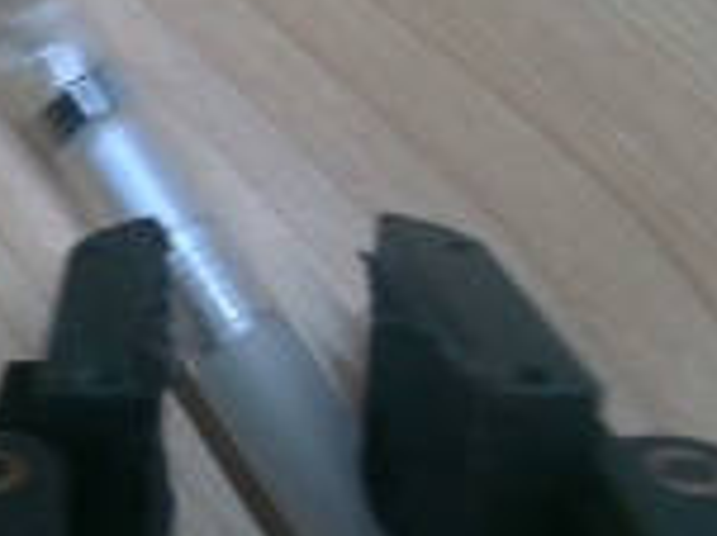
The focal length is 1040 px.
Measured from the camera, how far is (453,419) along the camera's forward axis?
76mm

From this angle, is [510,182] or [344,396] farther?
[510,182]

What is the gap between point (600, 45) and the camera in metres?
0.138

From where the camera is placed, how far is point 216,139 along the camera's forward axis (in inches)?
4.94

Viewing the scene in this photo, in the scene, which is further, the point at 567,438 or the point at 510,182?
the point at 510,182

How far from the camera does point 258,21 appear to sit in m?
0.133

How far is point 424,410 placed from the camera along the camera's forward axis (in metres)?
0.080

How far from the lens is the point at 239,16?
0.134 m

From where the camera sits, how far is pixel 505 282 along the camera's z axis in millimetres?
86

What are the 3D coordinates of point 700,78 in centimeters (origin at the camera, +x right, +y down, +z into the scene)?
(4.2, -2.4, 13.8)

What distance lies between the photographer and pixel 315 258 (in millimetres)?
121

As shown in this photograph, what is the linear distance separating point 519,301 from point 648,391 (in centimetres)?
4.1

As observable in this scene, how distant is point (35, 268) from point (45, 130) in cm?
1.9

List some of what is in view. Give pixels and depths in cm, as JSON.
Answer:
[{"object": "pen", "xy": [220, 367], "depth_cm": 9.3}]

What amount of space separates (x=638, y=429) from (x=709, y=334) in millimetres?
15

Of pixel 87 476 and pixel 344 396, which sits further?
pixel 344 396

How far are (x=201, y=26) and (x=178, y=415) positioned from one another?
60 millimetres

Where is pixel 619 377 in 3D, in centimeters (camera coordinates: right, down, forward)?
(2.8, 1.2, 11.9)
